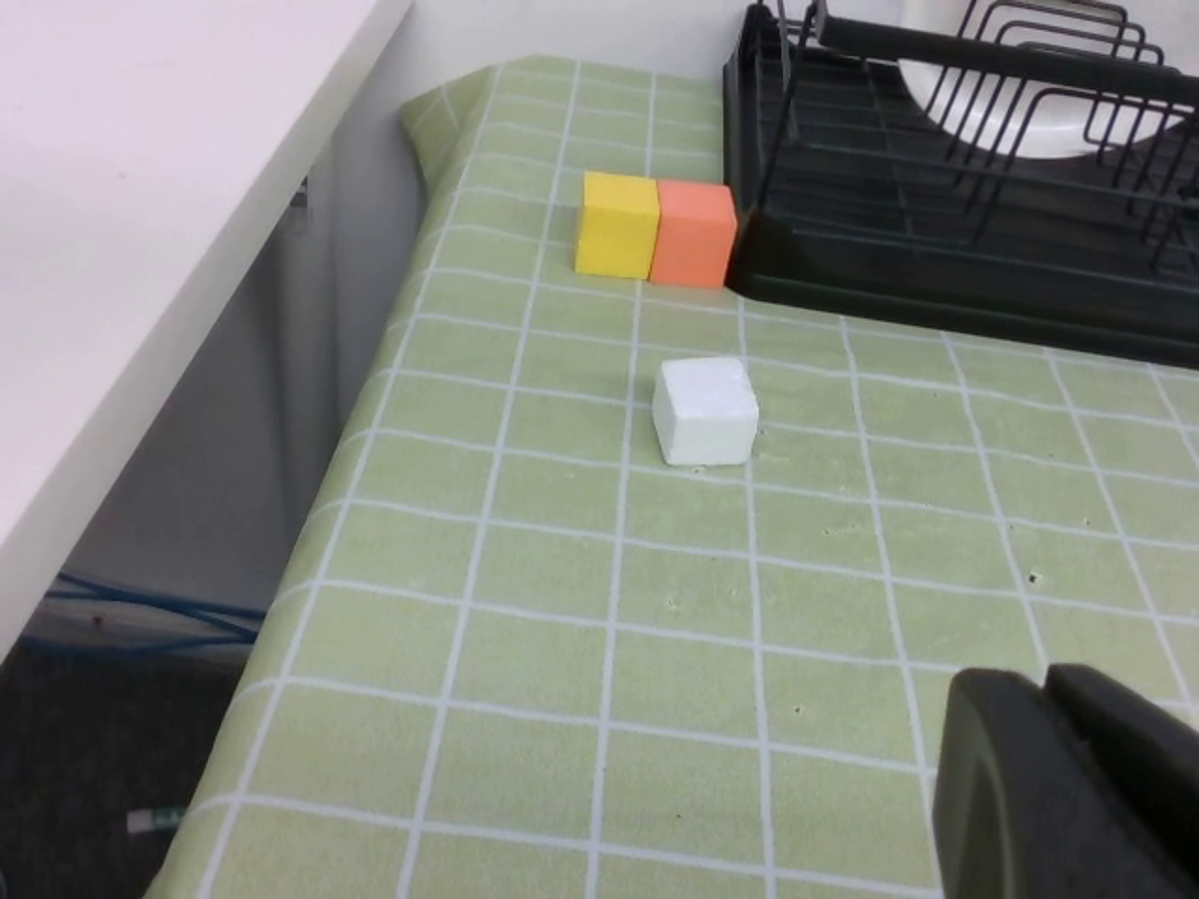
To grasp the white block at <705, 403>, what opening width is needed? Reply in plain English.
Measured across, the white block at <705, 403> comes to 41 millimeters.
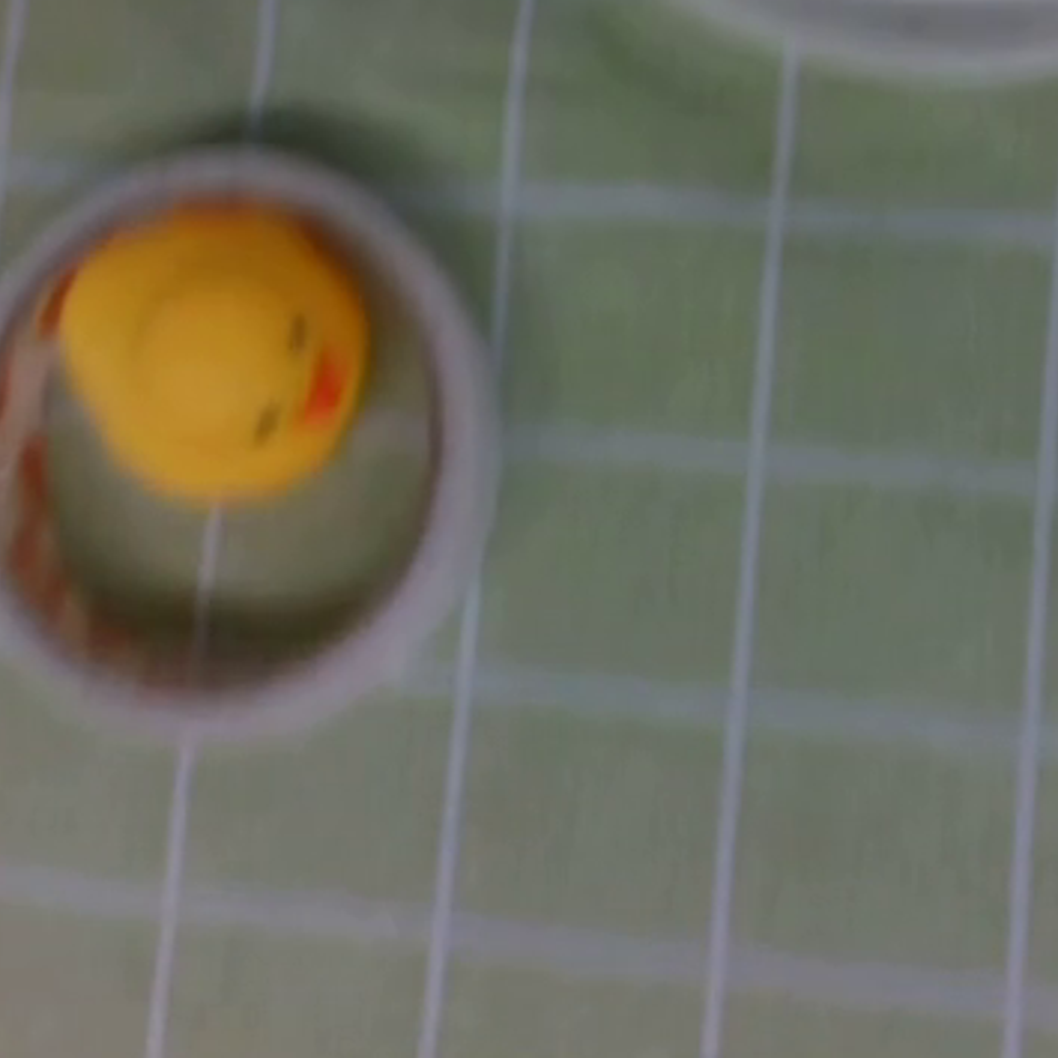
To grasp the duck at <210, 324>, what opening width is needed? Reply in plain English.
Measured across, the duck at <210, 324> comes to 51 millimeters.
